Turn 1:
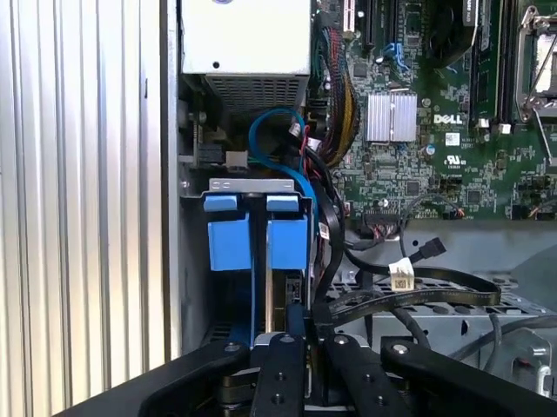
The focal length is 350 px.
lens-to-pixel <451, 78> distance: 30.6 centimetres
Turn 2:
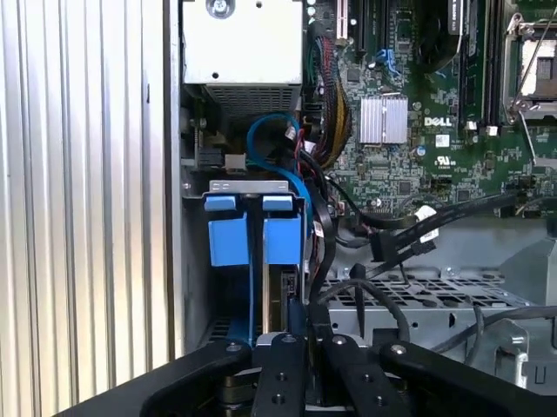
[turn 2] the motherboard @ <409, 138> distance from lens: 32.4 centimetres
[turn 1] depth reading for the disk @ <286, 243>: 18.0 centimetres
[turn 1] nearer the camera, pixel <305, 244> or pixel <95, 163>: pixel <305, 244>
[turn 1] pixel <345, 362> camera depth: 9.8 centimetres
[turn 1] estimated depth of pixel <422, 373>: 9.4 centimetres
